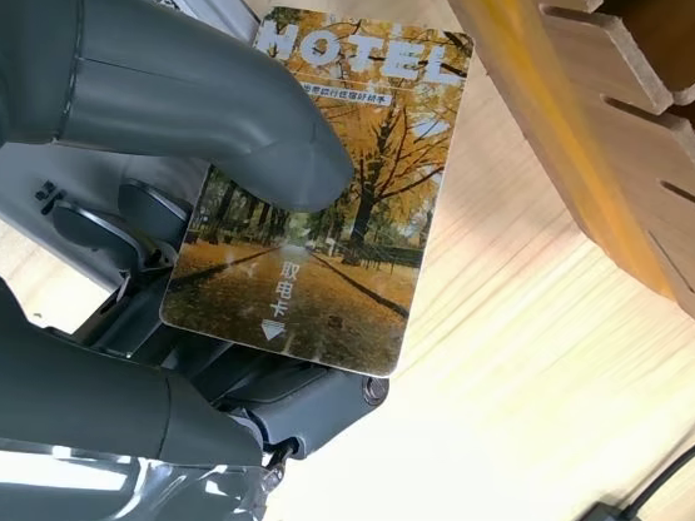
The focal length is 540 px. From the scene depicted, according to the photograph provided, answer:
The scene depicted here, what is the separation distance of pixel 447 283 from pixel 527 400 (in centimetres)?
9.9

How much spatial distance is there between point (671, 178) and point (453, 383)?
167 mm

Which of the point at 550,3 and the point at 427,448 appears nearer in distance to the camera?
the point at 550,3

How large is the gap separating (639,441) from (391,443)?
178 millimetres

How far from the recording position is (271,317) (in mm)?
123

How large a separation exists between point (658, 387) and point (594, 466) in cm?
6.5

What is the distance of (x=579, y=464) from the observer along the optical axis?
0.34 meters

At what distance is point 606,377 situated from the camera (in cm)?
30.8

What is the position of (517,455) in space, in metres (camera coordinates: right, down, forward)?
(0.100, 0.114, 0.317)

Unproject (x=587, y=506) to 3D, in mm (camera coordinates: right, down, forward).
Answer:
(163, 167, 365)

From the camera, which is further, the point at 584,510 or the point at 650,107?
the point at 584,510

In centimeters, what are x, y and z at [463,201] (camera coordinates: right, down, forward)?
(4.9, -2.5, 23.1)

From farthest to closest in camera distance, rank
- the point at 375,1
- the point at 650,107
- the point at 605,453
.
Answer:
the point at 605,453 → the point at 375,1 → the point at 650,107

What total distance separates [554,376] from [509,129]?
14.7 cm

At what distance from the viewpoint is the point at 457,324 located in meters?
0.26

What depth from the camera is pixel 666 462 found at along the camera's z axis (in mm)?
369

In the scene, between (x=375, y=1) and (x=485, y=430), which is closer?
(x=375, y=1)

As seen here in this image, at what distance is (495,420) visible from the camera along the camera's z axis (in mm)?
297

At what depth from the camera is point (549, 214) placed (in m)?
0.24

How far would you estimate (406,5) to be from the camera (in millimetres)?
179

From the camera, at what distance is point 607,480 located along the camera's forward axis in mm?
357

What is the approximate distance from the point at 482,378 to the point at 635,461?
15.9 centimetres

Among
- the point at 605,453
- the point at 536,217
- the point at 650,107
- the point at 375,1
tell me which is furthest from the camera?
the point at 605,453
